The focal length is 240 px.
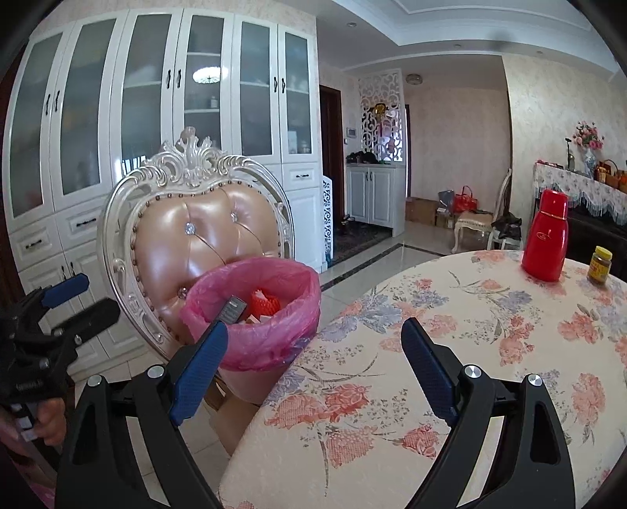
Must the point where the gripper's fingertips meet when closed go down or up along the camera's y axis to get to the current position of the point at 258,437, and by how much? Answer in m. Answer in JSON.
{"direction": "down", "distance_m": 0.144}

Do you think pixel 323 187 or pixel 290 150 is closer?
pixel 290 150

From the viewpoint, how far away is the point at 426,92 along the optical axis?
10.258 feet

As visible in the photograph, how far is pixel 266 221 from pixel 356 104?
345.0 cm

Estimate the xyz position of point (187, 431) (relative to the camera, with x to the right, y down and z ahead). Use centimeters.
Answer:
(-56.9, 76.5, 75.2)

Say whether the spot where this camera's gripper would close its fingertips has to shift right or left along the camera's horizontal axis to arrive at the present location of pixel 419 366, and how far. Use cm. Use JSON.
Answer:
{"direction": "right", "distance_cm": 4.4}

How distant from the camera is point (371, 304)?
41.6cm

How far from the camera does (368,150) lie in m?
3.318

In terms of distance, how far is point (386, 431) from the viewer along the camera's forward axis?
192mm

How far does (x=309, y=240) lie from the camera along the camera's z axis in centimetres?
206.2

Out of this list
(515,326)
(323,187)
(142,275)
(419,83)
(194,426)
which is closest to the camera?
(515,326)

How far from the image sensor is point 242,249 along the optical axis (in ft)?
1.784

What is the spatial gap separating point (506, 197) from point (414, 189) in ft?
6.821

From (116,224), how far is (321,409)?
43.5cm

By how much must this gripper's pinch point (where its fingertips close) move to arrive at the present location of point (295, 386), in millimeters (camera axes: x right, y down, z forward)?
(-25, 115, 129)

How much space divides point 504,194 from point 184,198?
2.900 m

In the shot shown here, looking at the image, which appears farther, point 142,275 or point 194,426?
point 194,426

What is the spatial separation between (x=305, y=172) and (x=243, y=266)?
1.503 meters

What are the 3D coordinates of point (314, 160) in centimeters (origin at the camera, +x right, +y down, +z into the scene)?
(-0.9, -79.9, 185.5)

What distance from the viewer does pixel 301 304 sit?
337 millimetres

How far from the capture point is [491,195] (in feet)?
9.771

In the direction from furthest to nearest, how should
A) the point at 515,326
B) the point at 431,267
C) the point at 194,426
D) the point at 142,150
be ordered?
the point at 142,150 > the point at 194,426 > the point at 431,267 > the point at 515,326

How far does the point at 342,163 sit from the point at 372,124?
31.17 inches

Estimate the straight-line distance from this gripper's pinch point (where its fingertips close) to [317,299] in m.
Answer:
0.246

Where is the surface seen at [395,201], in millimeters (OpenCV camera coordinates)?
(1070, -771, 3056)

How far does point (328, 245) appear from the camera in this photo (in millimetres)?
2357
